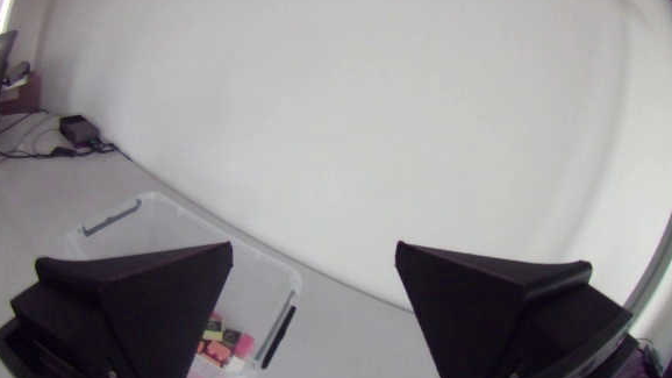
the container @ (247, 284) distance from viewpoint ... 353mm.
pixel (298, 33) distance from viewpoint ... 488mm.
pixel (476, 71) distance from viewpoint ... 432mm.
